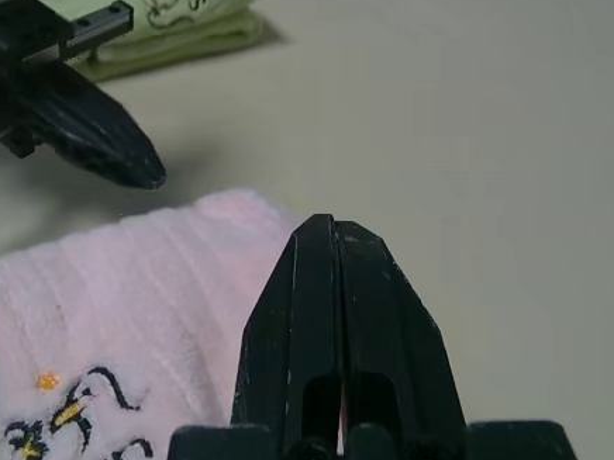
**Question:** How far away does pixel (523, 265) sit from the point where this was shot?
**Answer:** 262 mm

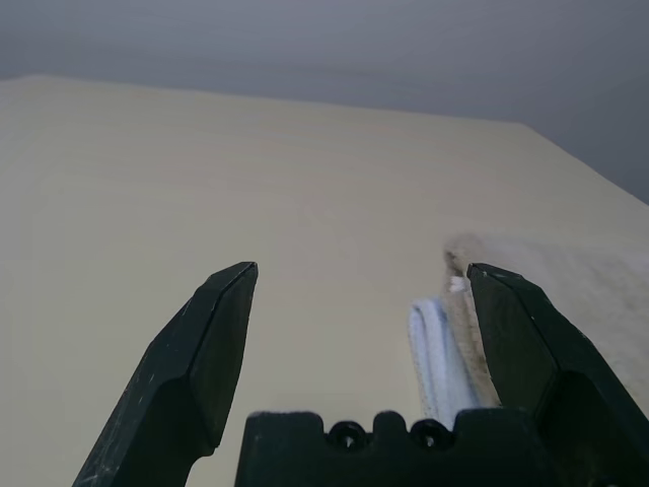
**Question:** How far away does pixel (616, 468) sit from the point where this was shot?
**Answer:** 66 mm

